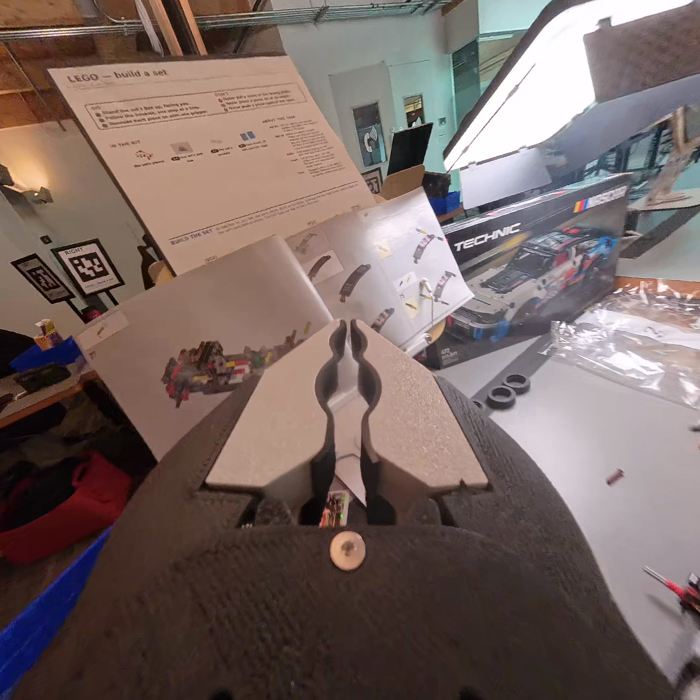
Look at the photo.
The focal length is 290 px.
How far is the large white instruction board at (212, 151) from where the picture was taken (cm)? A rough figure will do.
About 34 cm from the camera.
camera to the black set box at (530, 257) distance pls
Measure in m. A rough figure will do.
That's 0.53 m.
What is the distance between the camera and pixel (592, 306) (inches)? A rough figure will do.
23 in from the camera.
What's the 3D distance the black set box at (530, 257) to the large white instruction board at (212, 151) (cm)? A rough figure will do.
That's roughly 52 cm.
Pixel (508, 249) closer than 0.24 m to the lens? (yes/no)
No.
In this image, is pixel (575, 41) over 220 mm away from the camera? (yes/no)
Yes.
